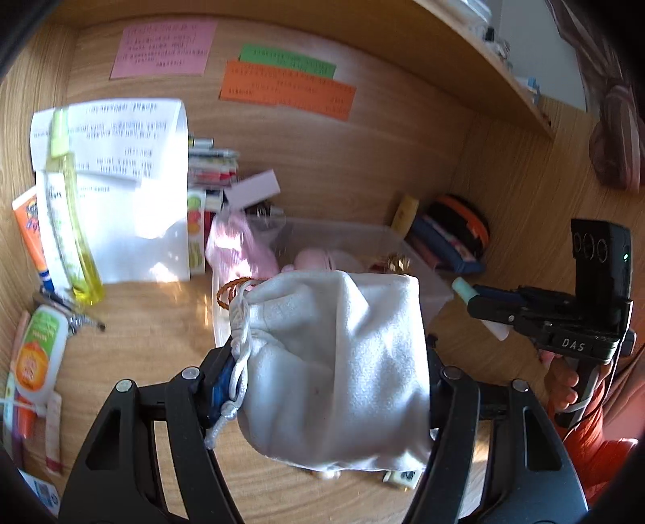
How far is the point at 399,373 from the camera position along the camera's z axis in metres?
0.075

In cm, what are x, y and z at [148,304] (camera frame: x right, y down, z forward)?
(-20.0, 4.9, 23.2)

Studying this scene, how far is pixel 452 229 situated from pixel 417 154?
6.79 inches

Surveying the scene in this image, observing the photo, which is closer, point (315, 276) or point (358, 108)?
point (315, 276)

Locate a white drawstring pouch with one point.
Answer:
(334,363)

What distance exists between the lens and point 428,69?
0.276 m

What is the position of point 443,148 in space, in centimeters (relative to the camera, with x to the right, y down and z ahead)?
(27.3, -25.4, 47.2)

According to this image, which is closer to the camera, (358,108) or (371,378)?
(371,378)

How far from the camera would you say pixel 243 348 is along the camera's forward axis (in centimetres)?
9.0

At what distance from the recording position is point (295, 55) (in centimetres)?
26.8

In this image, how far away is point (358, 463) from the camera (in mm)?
63

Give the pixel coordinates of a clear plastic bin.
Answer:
[427,282]

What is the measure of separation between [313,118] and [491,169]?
15.55 inches

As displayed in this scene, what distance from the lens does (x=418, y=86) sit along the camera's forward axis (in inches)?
14.19

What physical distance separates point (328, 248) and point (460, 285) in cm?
21.2

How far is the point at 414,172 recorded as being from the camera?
486 mm

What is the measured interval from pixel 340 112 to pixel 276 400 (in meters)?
0.406

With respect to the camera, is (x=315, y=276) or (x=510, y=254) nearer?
(x=315, y=276)

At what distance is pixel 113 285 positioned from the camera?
0.230 m
